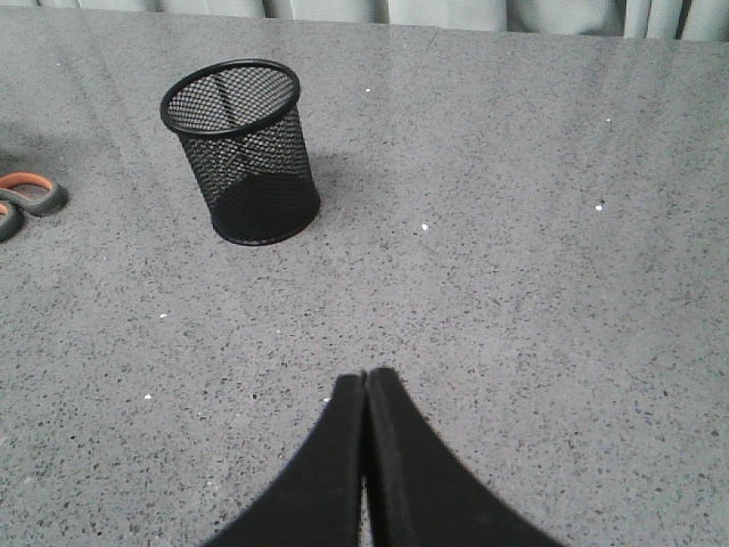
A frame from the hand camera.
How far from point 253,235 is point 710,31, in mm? ~484 millimetres.
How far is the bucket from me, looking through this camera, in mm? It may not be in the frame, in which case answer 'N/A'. ~335 millimetres.
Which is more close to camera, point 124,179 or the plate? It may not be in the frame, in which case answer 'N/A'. N/A
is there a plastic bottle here Nope.
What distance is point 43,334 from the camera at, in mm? ~357 millimetres.
